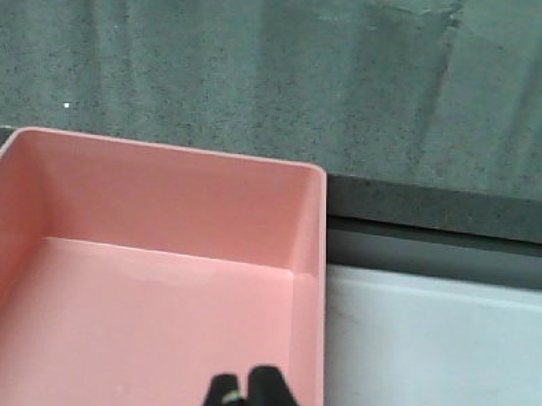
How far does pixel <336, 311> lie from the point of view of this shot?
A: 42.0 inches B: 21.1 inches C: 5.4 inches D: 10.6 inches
B
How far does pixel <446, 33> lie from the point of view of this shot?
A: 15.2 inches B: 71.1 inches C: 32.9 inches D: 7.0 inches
C
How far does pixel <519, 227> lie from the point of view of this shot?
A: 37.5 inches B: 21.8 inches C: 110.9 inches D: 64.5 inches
B
